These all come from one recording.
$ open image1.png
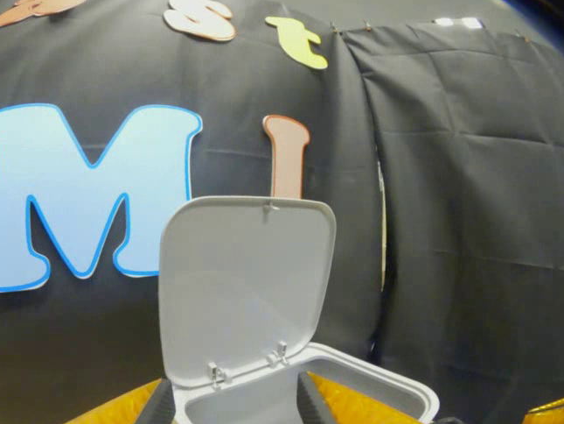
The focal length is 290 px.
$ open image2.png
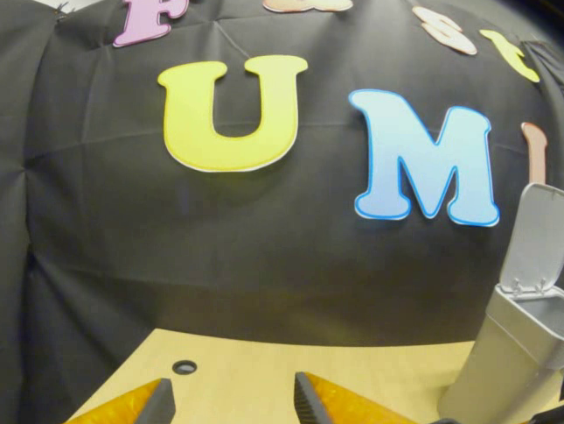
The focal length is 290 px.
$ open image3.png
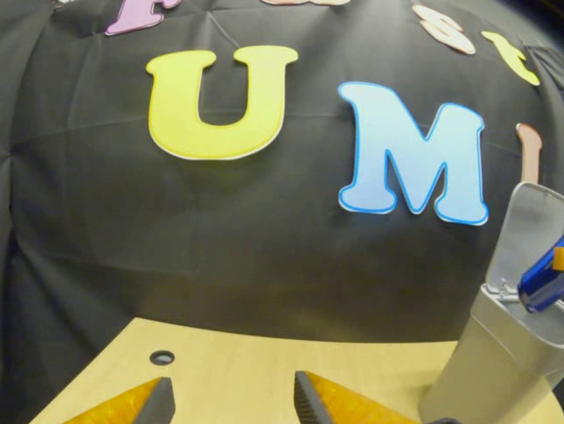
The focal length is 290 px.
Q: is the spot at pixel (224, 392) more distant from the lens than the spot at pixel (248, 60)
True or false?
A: false
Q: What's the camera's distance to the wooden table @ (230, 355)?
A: around 54.8 cm
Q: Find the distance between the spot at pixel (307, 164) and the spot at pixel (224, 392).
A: around 54.1 cm
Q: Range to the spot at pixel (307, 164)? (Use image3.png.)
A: around 56.2 cm
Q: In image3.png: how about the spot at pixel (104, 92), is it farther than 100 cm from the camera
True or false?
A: false
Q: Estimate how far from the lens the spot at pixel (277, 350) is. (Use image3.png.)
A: around 58.8 cm
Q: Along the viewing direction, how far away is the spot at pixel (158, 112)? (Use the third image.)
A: around 56.0 cm
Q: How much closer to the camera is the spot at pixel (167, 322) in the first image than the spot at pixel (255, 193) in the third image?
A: 36.2 cm
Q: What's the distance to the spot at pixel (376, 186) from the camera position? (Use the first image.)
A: around 71.7 cm
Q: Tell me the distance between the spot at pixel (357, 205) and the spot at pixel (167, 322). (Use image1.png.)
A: around 60.4 cm
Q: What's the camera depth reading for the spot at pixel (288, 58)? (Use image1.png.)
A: around 69.9 cm
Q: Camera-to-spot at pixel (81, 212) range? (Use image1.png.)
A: around 35.0 cm
